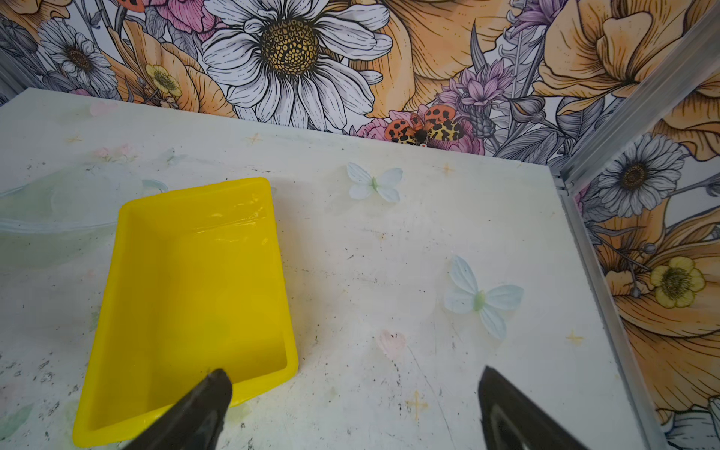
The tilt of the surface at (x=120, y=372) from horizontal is 89 degrees.
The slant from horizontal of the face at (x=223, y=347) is 1 degree.
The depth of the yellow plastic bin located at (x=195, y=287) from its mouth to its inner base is 0.072 meters.
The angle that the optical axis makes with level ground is 55 degrees.
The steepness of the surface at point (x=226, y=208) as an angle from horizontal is 89 degrees.
